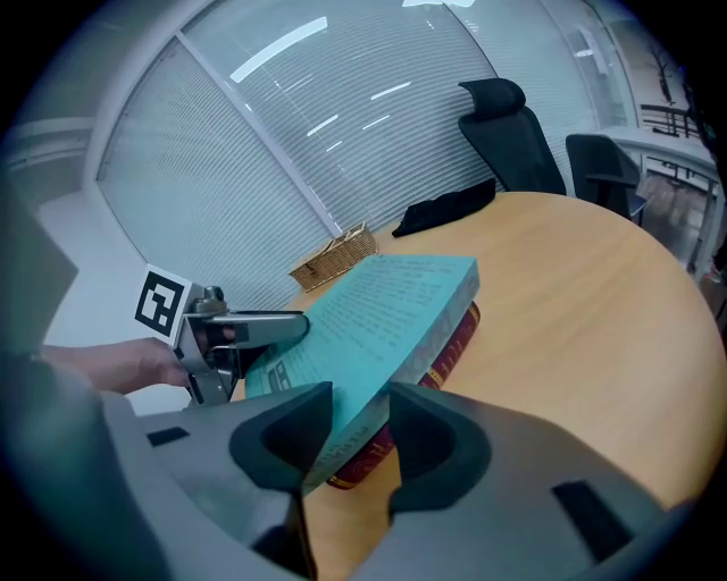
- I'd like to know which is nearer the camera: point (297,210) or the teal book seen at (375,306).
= teal book seen at (375,306)
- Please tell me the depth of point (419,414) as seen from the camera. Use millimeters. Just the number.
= 67
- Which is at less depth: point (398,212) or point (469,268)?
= point (469,268)
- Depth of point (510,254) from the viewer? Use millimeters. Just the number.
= 221
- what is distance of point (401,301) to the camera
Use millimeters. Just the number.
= 134
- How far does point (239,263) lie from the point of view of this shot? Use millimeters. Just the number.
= 721
